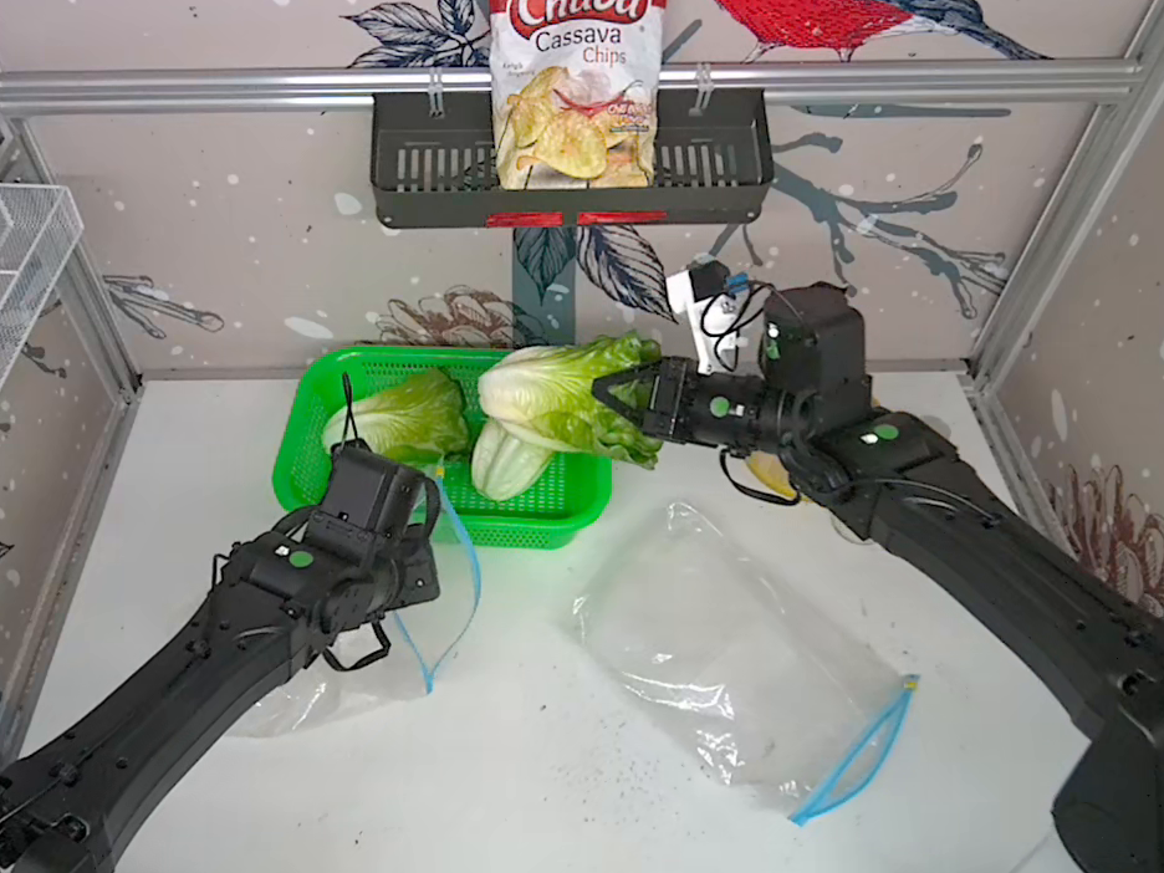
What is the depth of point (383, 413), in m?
1.07
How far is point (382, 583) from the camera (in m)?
0.69
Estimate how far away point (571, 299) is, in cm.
121.2
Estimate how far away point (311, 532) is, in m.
0.65
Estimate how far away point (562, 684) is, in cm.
94.5
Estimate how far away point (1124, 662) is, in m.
0.47
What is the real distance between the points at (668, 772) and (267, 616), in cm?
50.0
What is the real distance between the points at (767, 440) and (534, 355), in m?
0.24
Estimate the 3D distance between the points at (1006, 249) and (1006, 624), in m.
0.75
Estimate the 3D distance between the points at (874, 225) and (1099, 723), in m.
0.83
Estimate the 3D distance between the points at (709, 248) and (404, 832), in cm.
78.4
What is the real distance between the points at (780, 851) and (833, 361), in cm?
48.5
